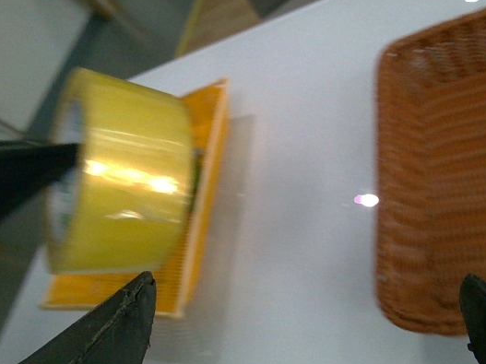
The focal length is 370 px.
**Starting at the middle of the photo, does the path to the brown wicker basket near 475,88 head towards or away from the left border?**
away from

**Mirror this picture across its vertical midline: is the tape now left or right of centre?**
right

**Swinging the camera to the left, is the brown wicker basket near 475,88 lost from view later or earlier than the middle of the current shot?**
earlier

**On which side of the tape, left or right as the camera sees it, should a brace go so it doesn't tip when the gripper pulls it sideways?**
right

